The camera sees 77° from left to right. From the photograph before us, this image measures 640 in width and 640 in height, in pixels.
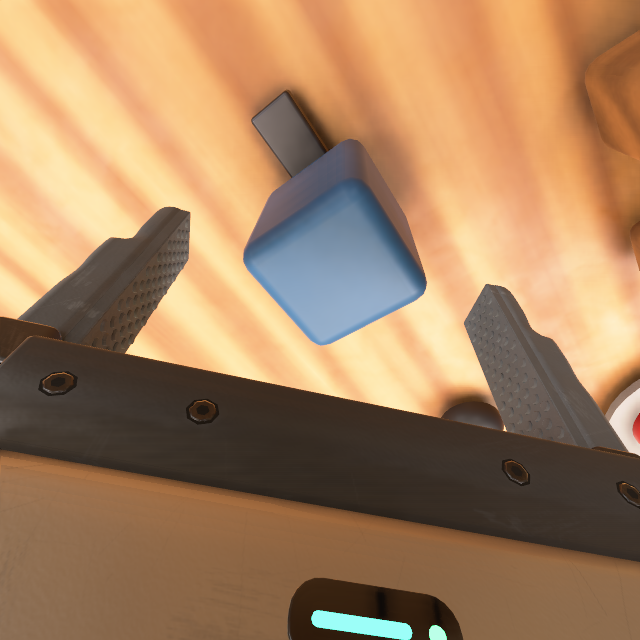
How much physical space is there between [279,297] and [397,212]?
0.07 m

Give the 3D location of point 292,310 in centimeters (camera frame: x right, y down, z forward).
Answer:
(-1.2, -0.4, 17.1)

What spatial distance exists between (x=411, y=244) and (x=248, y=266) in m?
0.07

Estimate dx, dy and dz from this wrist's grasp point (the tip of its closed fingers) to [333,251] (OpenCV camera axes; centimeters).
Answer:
(-0.1, -0.8, 0.2)

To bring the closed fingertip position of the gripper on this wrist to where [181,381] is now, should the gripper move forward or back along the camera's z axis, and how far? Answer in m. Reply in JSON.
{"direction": "back", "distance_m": 0.089}

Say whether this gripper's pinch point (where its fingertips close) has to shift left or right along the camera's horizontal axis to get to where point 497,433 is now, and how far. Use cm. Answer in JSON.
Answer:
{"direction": "right", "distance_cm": 2.5}

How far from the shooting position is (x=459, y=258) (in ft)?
0.82

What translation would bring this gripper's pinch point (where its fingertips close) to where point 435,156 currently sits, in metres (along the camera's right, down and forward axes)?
(0.056, -0.070, 0.064)

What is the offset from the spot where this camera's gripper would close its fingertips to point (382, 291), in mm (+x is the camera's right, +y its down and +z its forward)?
(19, 7, 11)

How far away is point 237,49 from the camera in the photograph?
0.631ft

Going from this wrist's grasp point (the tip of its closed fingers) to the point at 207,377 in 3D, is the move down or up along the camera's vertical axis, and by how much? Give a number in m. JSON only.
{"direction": "down", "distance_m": 0.028}

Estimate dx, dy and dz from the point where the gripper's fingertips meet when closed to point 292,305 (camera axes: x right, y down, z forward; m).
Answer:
(-0.018, 0.012, 0.017)

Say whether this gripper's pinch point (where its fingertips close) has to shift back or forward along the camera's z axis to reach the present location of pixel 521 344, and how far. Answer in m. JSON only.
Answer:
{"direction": "back", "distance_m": 0.030}

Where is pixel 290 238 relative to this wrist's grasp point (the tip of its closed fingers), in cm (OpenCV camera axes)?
(-1.8, -1.2, 0.0)

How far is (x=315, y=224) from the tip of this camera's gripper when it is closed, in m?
0.02

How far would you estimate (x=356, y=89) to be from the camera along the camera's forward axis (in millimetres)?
199

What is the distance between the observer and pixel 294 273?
160 mm

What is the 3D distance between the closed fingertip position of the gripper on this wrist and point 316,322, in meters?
0.03

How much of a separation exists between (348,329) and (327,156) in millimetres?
85

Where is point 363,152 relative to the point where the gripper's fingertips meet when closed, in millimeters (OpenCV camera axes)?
(14, -59, 33)
